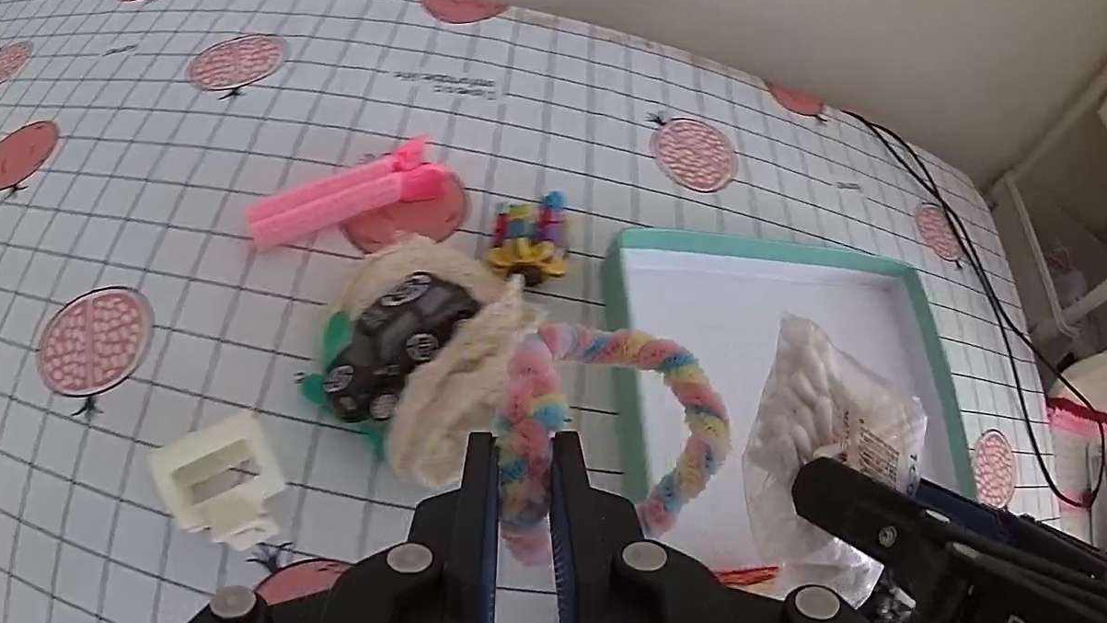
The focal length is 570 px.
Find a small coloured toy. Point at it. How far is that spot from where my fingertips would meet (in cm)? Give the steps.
Where the fingertips would meet: pixel (512, 452), depth ≈ 13.1 cm
Small coloured toy: pixel (530, 244), depth ≈ 28.0 cm
Forward = object depth - fingertip depth = 28.0 - 13.1 = 14.9 cm
Right of the fingertips ≈ 0.9 cm
Down from the fingertips ≈ -6.5 cm
Distance = √(forward² + right² + down²) = √(14.9² + 0.9² + (-6.5)²) = 16.3 cm
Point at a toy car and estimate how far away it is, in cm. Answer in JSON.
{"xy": [399, 340], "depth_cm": 21.1}
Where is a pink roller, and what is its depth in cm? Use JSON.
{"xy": [344, 207], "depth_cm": 28.2}
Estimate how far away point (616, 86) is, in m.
0.380
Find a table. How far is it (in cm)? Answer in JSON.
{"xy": [59, 133], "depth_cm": 29.5}
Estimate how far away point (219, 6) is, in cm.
37.1
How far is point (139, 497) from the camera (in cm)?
21.4
